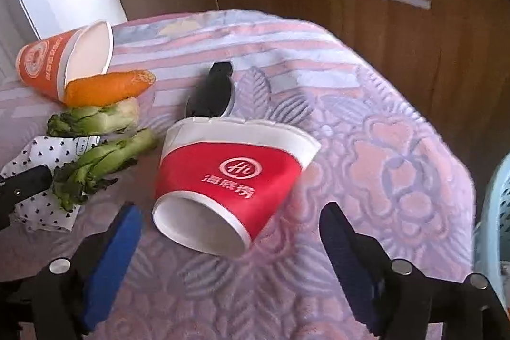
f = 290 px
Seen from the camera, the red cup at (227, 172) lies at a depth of one hundred thirty-nine millimetres.
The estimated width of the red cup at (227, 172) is sixty-four millimetres.
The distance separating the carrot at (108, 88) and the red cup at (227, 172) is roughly one hundred forty-four millimetres.
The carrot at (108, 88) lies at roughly two hundred twenty-six millimetres from the camera.
